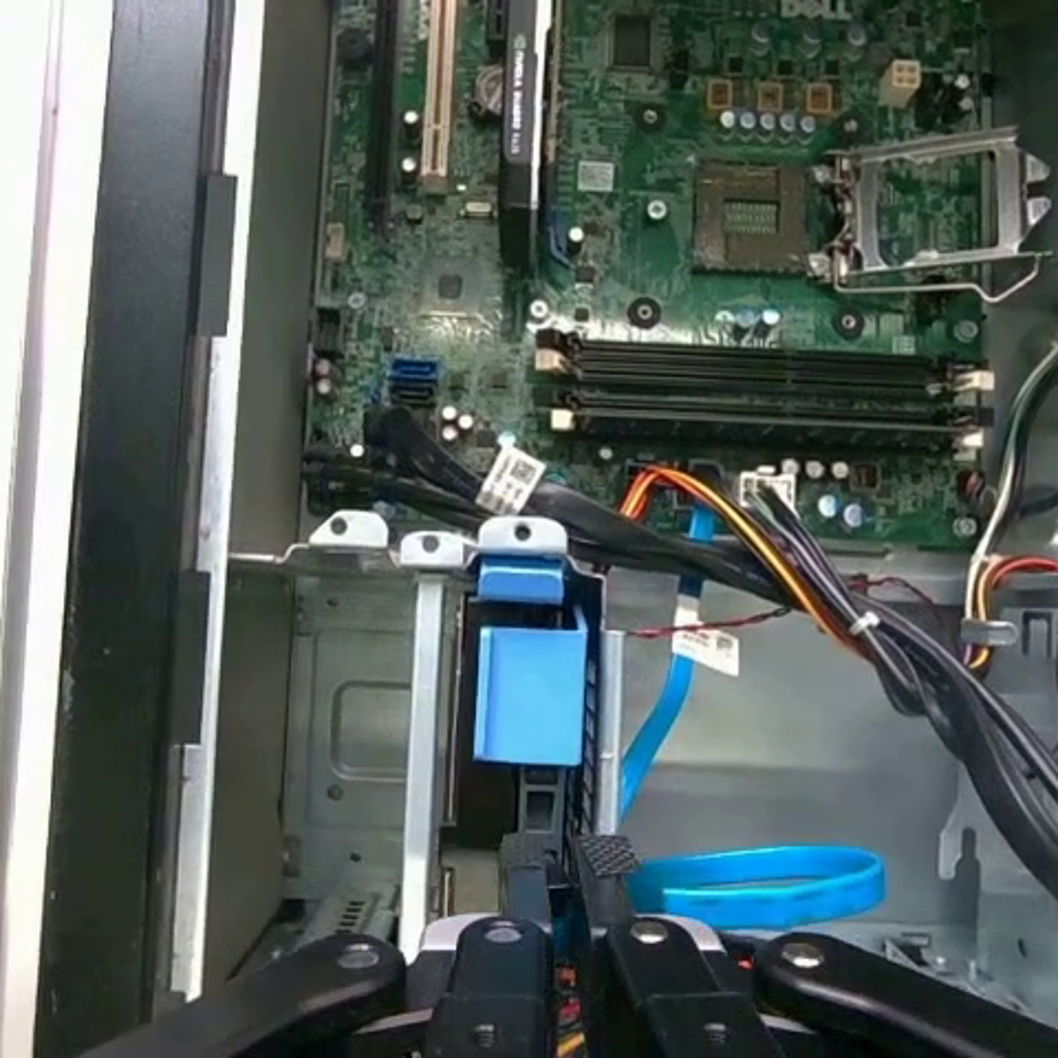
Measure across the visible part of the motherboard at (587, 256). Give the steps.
Physical size ~ 23.1 cm
Opposite edges: (320, 243), (956, 274)
Apparent size = sqrt((956 - 320)**2 + (274 - 243)**2) = 637 px
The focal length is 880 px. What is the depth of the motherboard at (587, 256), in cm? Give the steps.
Distance = focal length * physical size / apparent size = 880 * 23.1 / 637 = 31.9 cm
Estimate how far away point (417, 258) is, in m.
0.32
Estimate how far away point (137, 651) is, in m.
0.15
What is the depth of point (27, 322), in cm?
34.0
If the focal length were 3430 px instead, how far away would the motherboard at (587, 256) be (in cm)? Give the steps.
Distance = focal length * physical size / apparent size = 3430 * 23.1 / 637 = 124.4 cm
